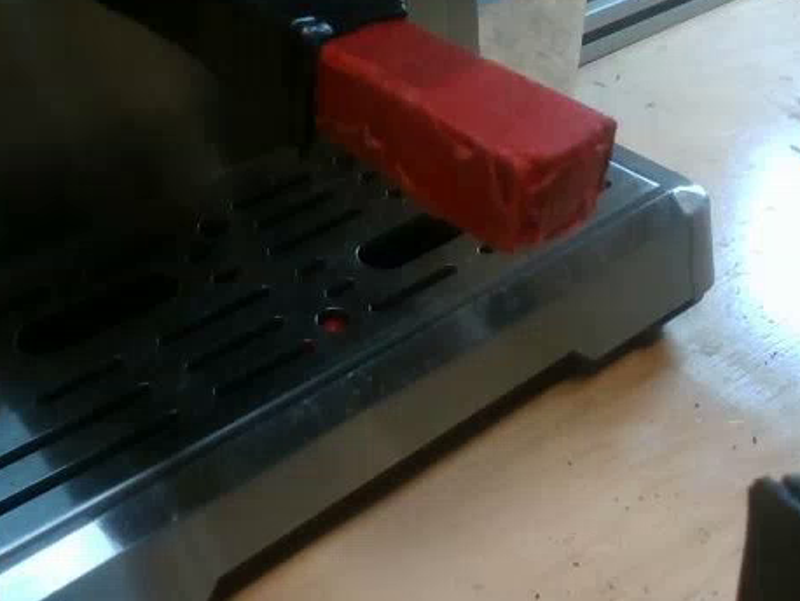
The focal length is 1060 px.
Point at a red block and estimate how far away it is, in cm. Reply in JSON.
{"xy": [496, 152], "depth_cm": 14.6}
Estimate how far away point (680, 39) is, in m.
0.593
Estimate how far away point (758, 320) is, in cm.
41.3
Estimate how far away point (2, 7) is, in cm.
31.5
